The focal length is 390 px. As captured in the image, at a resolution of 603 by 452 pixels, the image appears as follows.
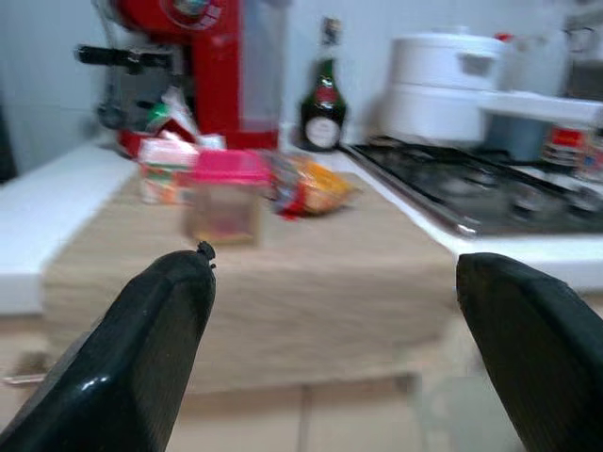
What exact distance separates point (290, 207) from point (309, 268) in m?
0.104

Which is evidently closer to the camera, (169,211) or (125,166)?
(169,211)

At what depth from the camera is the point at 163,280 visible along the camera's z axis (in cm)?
7.5

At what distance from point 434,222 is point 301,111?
0.406 metres

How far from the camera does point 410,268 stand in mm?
323

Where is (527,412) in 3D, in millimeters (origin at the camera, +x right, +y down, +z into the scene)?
(43, 36, 73)

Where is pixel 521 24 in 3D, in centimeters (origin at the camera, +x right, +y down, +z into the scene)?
(48.2, -45.1, 84.6)

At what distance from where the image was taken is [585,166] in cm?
68.7

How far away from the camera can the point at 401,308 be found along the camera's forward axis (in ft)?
1.087

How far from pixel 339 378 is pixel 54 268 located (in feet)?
0.810

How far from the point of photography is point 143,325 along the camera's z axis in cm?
6.3

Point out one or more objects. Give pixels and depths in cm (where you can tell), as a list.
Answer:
- pink-lidded jar [223, 196]: 29.9 cm
- counter [57, 198]

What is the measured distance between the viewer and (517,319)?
0.244 ft

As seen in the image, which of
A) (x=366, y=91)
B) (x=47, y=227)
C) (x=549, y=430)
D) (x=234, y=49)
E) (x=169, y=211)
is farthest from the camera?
(x=366, y=91)

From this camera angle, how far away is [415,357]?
1.163 ft

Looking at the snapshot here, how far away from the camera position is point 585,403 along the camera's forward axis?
59mm

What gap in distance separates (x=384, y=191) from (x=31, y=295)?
1.340ft

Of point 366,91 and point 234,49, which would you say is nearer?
point 234,49
